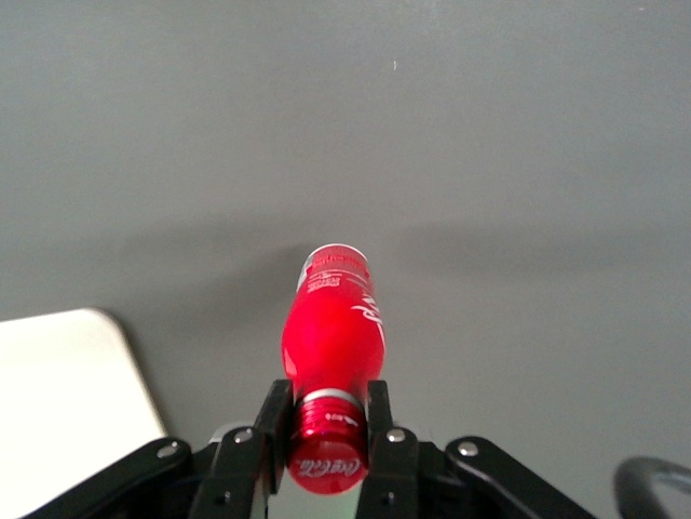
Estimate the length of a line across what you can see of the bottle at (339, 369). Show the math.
True size: about 4.1 cm
Edges: (284, 369), (380, 369)
Apparent size = 380 - 284 = 96 px
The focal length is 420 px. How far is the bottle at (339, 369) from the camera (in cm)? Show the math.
Distance from the camera = focal length * true size / apparent size = 420 * 4.1 / 96 = 17.9 cm
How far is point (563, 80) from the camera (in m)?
0.35
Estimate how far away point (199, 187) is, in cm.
37.5
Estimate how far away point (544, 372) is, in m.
0.46
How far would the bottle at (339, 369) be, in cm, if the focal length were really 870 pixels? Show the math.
Distance from the camera = focal length * true size / apparent size = 870 * 4.1 / 96 = 37.2 cm
